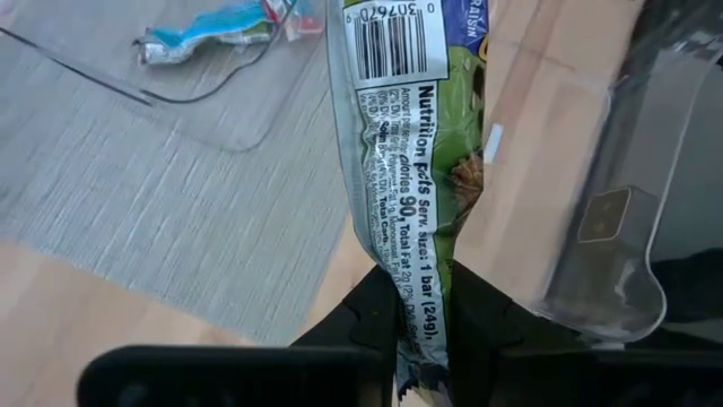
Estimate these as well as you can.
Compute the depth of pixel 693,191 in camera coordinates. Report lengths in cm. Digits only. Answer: 33.2
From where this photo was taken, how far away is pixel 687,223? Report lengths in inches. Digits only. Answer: 12.9
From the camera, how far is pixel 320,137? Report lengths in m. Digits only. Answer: 0.332
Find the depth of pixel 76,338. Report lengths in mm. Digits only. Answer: 281
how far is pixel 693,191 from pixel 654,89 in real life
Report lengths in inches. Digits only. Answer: 4.0
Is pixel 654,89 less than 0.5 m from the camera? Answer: Yep.
